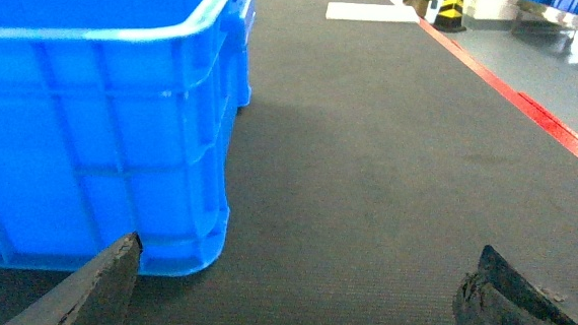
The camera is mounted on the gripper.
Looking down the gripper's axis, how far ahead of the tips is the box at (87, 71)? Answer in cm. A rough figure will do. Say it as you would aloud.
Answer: Eleven centimetres.
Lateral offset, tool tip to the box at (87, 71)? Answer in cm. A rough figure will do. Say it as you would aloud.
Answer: Left: nine centimetres.
